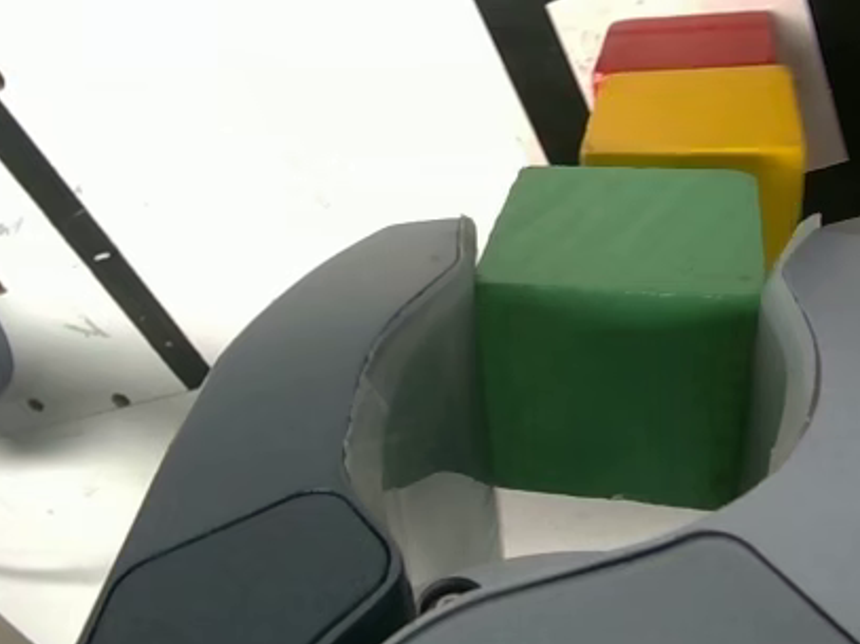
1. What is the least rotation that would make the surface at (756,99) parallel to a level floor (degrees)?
88 deg
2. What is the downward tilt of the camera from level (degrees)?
49 deg
